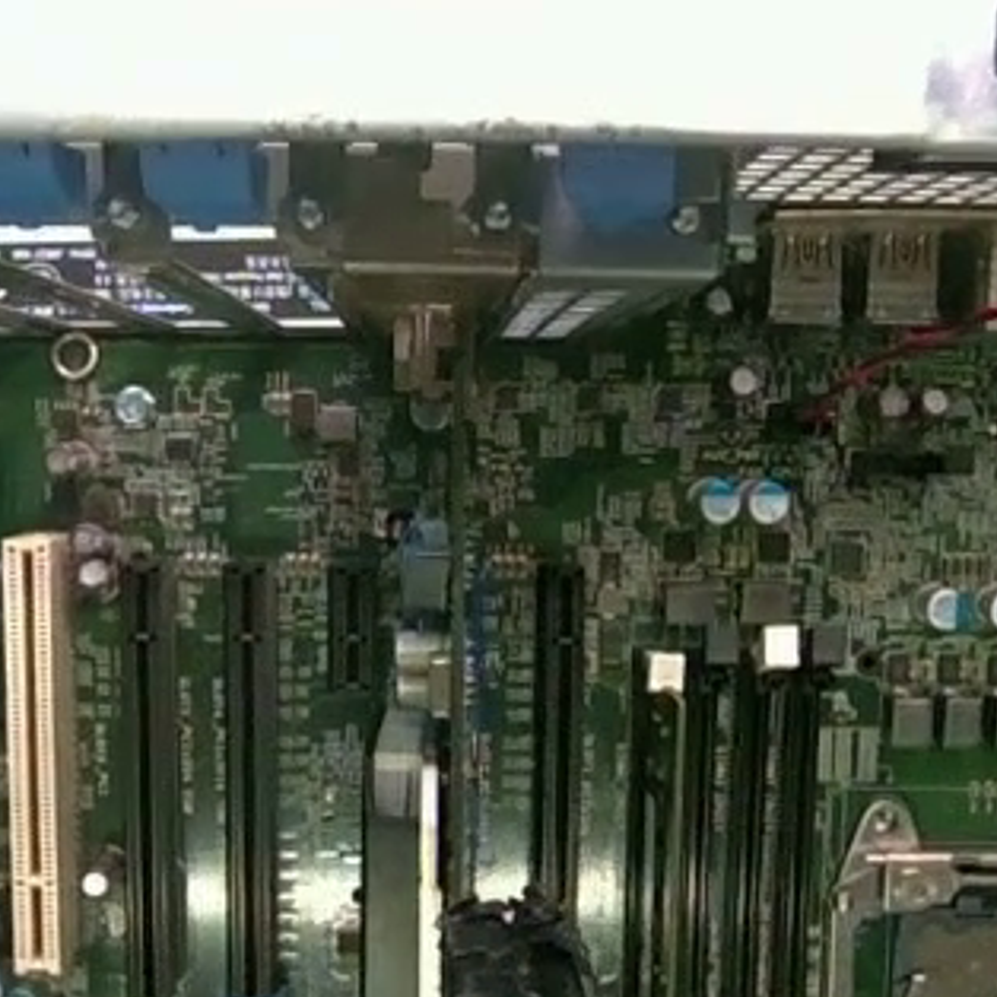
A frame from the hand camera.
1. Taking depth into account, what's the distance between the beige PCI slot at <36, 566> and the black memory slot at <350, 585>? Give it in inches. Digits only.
2.3
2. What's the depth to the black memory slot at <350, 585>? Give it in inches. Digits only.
9.6
